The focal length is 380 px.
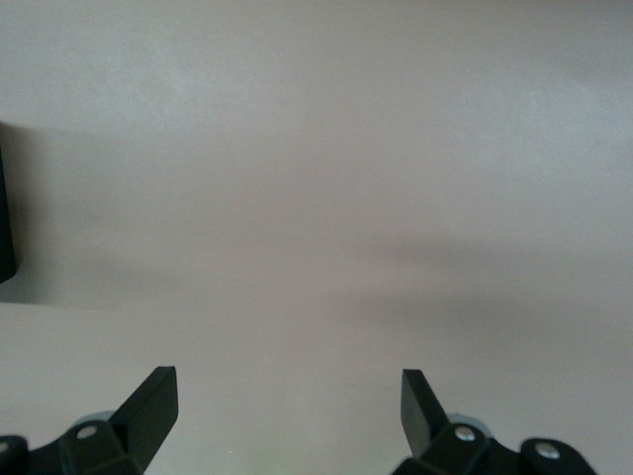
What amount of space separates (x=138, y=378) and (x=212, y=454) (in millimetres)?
176

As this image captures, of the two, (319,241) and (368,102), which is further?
(319,241)

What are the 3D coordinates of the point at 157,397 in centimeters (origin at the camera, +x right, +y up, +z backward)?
(-5.6, -5.5, -13.1)

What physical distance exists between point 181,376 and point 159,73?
441 millimetres

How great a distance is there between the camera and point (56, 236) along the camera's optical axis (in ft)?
1.781

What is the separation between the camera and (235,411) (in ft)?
1.993

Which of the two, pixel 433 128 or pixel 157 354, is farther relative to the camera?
pixel 157 354

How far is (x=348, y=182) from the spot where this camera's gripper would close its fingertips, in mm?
391

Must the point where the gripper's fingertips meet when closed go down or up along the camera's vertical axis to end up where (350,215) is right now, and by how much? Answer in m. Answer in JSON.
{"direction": "up", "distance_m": 0.093}

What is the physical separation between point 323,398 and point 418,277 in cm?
24.3

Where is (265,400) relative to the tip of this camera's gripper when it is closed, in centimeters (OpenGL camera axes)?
(-7.4, -19.5, -43.9)

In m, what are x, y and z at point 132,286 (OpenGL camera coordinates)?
(-0.275, -0.070, -0.560)

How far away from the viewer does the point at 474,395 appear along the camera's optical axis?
1.974ft

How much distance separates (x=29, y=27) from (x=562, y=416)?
3.110ft

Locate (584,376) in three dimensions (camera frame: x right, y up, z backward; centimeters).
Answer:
(41.6, -21.6, -59.4)

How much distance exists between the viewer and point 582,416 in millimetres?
611

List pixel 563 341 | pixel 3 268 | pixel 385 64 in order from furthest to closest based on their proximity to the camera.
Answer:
pixel 563 341 > pixel 3 268 > pixel 385 64

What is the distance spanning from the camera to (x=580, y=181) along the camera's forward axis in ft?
1.726

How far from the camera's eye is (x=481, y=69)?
19.42 inches

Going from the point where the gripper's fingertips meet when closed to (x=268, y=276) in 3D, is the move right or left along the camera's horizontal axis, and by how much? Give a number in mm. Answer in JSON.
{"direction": "left", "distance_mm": 62}

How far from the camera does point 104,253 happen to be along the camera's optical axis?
54.9 cm

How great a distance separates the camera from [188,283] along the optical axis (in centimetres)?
55.9

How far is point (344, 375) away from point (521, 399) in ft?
0.938

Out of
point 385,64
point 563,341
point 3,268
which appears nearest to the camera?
point 385,64

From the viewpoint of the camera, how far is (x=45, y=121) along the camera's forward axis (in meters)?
0.507

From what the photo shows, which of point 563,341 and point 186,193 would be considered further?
point 563,341

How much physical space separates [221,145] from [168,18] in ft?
0.551
